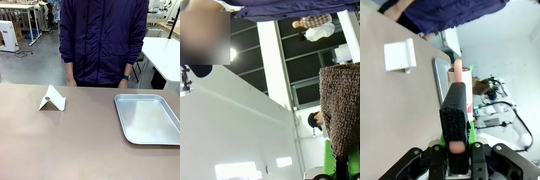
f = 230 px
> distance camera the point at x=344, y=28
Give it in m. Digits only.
2.17
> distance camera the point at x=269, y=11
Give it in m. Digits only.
0.72
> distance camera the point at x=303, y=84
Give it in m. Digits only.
6.20
